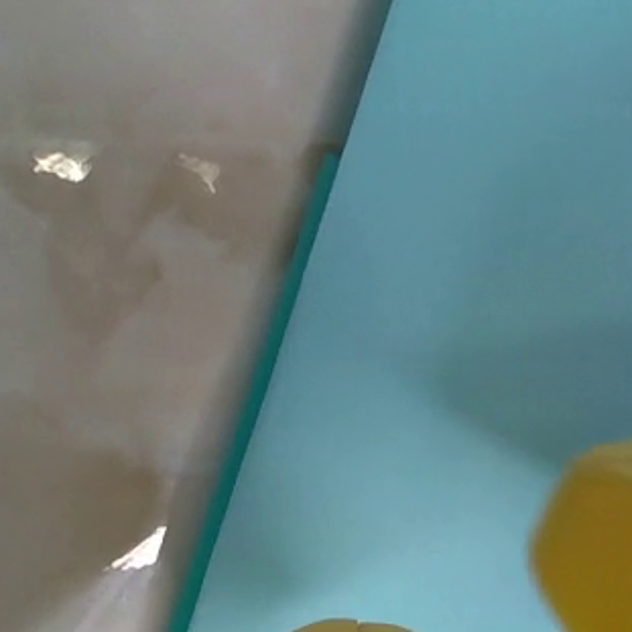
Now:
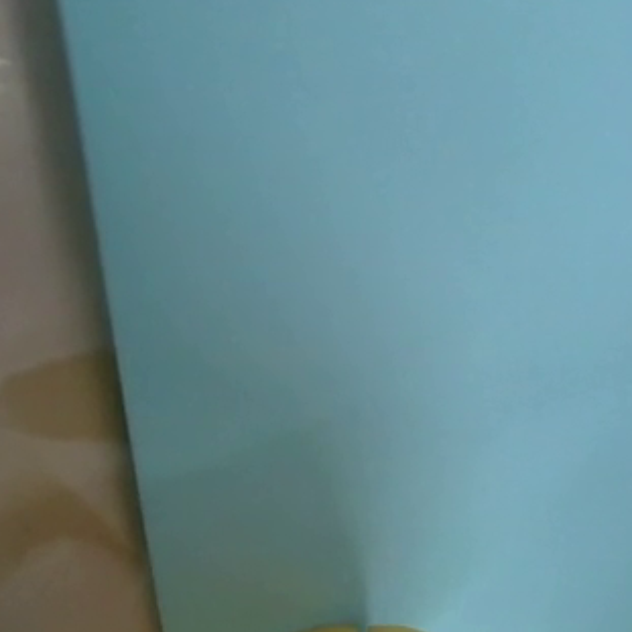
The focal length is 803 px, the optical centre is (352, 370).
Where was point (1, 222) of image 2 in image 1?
[330, 51]
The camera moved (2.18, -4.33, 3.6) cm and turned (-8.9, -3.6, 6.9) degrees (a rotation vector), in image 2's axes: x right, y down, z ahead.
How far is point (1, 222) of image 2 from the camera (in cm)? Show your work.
Match in image 1: (330, 51)
Lens distortion: small
Without the rotation = (330, 51) rotated by (8.9, 3.6, -6.9) degrees = (332, -101)
Disparity in x = 332 - 1 = 331 px
Pixels from centre = 332 - 352 = -20 px
Depth = (focal length * move right - pixels from centre * move ahead) / disparity = (803 * 2.18 - (-20) * 3.6) / 331 = (1750.54 - (-72)) / 331 = 1822.54 / 331 = 5.5 cm
